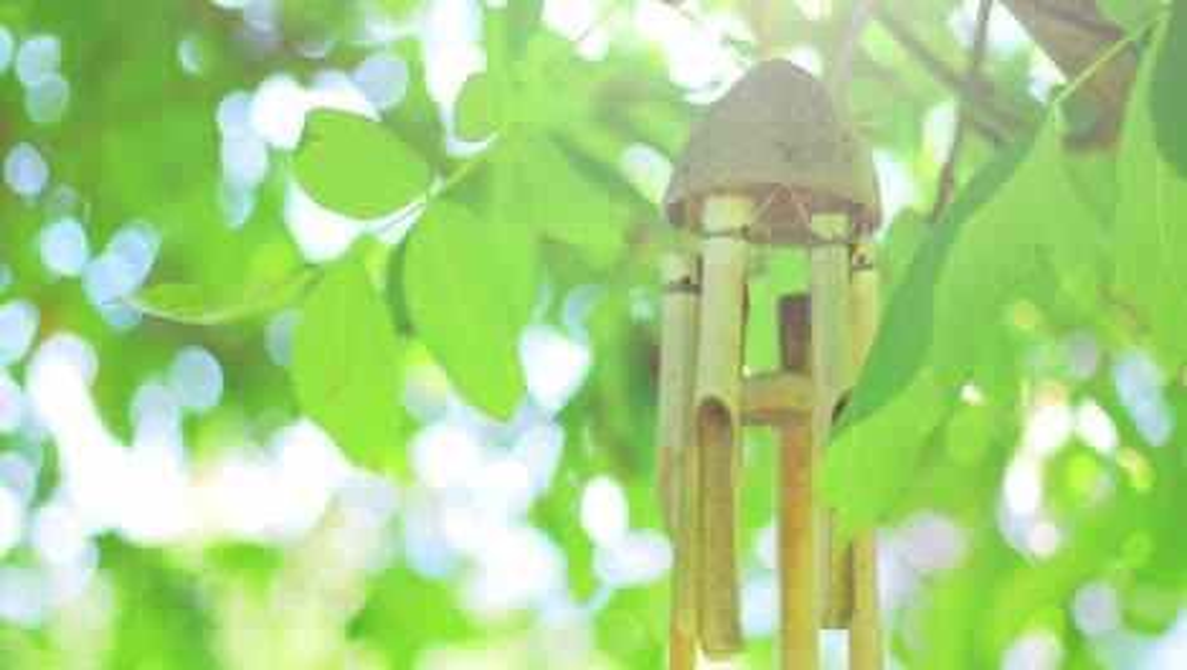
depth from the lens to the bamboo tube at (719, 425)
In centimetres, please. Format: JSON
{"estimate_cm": 120.6}
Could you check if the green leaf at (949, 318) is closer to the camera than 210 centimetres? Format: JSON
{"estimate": true}
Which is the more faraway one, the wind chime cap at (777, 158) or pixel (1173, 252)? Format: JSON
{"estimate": "wind chime cap at (777, 158)"}
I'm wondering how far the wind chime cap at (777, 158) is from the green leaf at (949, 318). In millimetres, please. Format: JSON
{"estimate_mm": 188}
